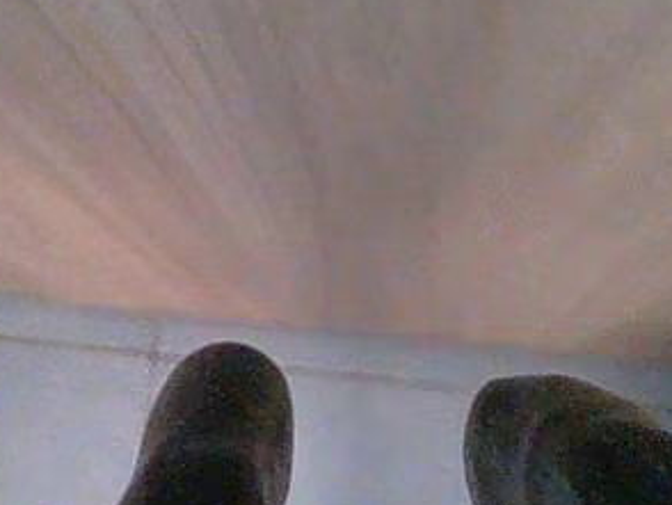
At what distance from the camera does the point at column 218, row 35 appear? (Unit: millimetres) I'd estimate 173 mm.
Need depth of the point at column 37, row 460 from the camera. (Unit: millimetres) It's roughly 638 mm from the lens.
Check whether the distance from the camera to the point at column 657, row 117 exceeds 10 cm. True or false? True.
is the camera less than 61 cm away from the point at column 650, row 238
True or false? True.
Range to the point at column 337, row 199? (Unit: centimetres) Depth: 28.4 cm.
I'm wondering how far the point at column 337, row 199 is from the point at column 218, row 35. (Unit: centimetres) The distance is about 11.6 cm.
